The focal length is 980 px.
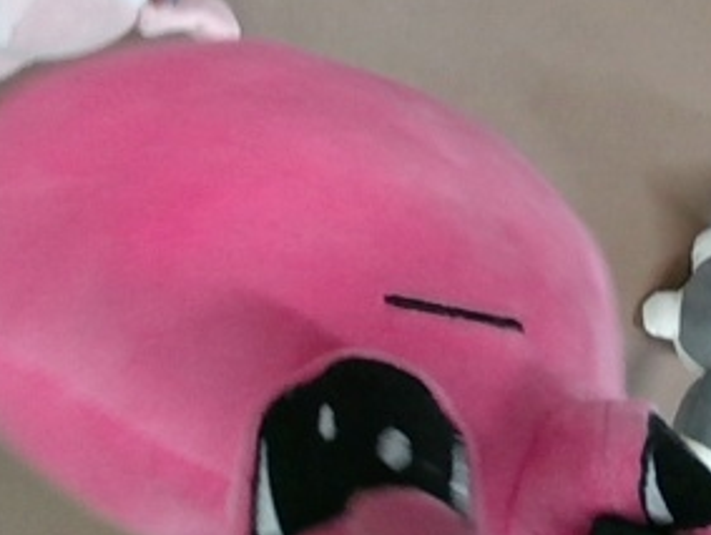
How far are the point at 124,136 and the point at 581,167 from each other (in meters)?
0.509

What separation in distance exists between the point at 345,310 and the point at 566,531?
0.265 ft

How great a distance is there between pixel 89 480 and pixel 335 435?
0.069m

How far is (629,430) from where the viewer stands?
0.239m

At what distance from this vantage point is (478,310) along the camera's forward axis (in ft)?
0.774

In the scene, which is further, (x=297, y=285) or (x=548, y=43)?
(x=548, y=43)

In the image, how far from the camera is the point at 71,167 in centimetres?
24.2

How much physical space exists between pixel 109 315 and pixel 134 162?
0.037 m

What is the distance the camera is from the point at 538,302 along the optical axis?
240mm

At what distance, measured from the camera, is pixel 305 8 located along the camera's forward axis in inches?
22.25

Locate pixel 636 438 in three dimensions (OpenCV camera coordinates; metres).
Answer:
(0.071, 0.043, 0.238)

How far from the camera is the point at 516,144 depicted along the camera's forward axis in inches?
26.19

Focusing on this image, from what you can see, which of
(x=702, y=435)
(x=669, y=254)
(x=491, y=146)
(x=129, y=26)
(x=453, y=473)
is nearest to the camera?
(x=453, y=473)

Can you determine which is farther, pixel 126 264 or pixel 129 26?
pixel 129 26

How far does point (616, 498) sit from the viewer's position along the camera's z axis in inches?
9.28

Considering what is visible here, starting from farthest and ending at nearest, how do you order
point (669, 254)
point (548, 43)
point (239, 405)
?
point (669, 254) > point (548, 43) > point (239, 405)

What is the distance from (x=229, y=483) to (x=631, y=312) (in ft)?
2.036

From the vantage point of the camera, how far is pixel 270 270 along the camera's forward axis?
22.9cm

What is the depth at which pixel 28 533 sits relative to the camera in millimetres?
614

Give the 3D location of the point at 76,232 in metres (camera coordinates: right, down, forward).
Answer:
(-0.063, -0.008, 0.237)

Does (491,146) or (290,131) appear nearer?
(290,131)

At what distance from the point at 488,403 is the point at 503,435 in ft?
0.033

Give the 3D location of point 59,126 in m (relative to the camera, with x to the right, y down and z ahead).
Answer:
(-0.070, -0.034, 0.248)
